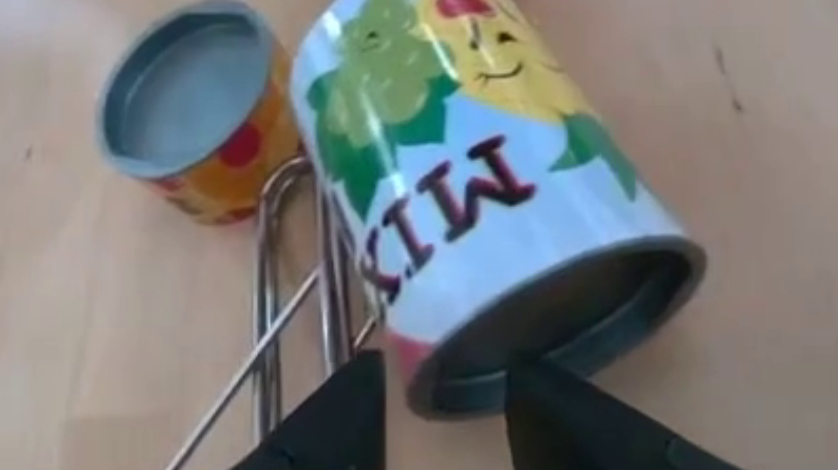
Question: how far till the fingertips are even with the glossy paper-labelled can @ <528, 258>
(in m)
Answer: 0.011

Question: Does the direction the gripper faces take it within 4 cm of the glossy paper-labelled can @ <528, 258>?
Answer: Yes

